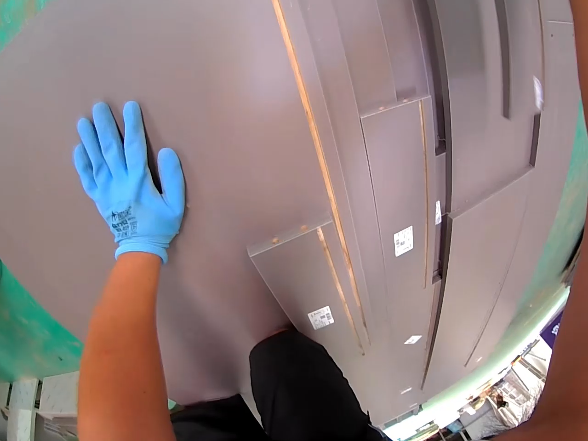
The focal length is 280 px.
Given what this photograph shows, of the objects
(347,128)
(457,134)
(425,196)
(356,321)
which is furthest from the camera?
(356,321)

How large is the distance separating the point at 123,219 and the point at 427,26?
1.598ft

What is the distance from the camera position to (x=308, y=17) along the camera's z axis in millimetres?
252

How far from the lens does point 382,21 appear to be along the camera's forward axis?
0.956ft

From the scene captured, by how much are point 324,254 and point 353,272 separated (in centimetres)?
9.8

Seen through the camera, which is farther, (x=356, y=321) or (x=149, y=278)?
(x=356, y=321)

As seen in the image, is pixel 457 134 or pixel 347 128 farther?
pixel 457 134

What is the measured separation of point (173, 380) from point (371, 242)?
21.66 inches

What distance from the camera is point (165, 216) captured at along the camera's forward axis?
285 millimetres

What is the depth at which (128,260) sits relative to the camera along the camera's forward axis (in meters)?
0.260

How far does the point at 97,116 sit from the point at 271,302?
14.25 inches

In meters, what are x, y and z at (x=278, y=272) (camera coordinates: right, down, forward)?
(-0.022, 0.075, 0.404)

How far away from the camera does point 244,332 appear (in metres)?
0.493

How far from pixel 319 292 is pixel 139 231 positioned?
11.54 inches

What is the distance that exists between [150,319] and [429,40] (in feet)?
1.677

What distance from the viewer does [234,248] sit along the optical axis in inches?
15.03

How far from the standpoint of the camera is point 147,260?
0.267m

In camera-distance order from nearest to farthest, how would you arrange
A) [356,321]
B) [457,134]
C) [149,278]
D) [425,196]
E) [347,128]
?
[149,278] → [347,128] → [457,134] → [425,196] → [356,321]

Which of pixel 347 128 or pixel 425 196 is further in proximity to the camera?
pixel 425 196

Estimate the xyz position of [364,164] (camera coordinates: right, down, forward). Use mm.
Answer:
(98, -78, 382)

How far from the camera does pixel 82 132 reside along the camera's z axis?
0.231 meters

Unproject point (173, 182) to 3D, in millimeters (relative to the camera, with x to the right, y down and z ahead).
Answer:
(-131, -39, 286)

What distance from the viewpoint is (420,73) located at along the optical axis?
360mm
